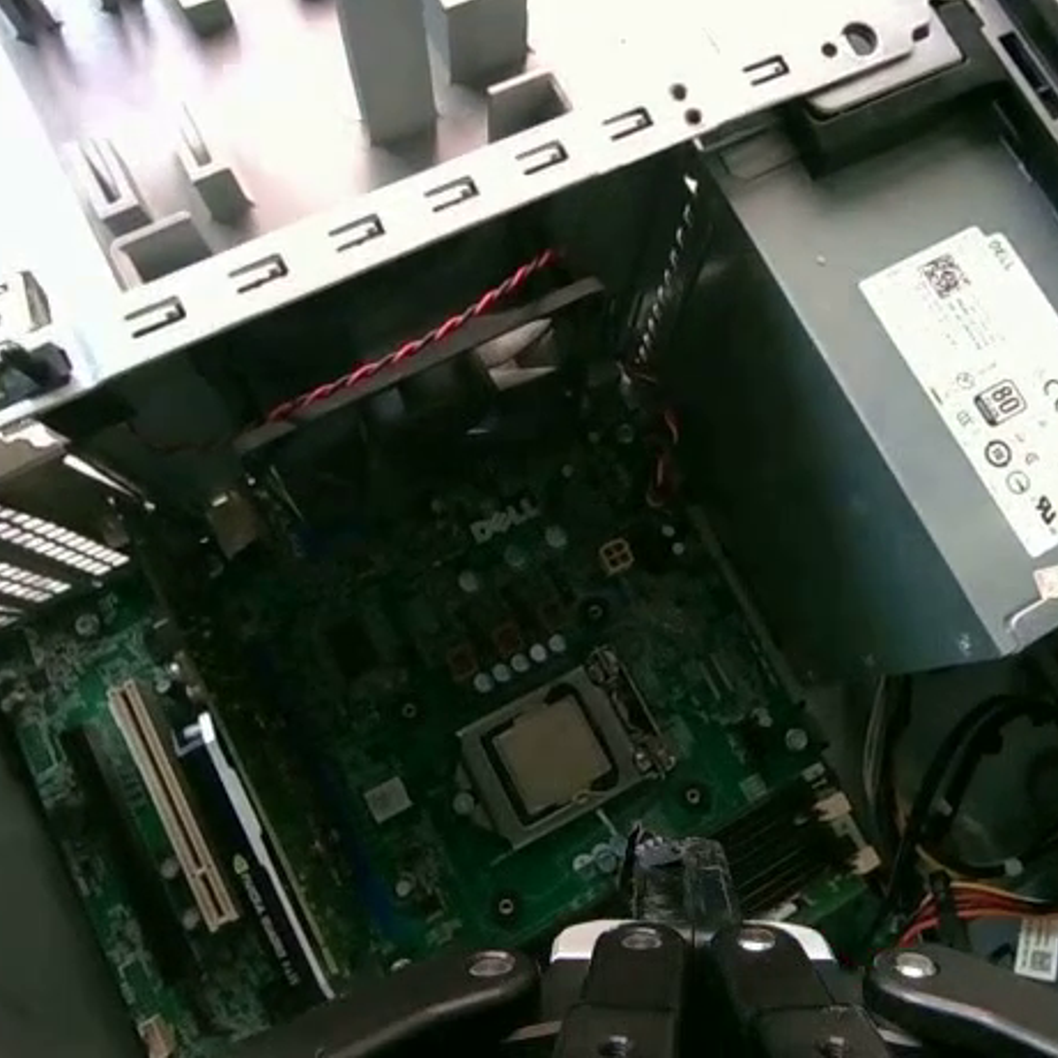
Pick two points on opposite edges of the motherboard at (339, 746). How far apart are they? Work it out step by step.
Actual size ≈ 25.3 cm
Edge pixels: (49, 815), (770, 645)
Apparent size = √((770 - 49)² + (815 - 645)²) = 741 px
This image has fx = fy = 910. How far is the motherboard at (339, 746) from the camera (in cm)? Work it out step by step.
Depth = focal length · actual size / apparent size = 910 · 25.3 / 741 = 31.1 cm
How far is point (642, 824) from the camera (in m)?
0.322
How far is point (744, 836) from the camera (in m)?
0.322
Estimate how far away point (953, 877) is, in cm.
31.1
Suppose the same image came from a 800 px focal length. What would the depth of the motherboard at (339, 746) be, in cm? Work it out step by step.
Depth = focal length · actual size / apparent size = 800 · 25.3 / 741 = 27.3 cm
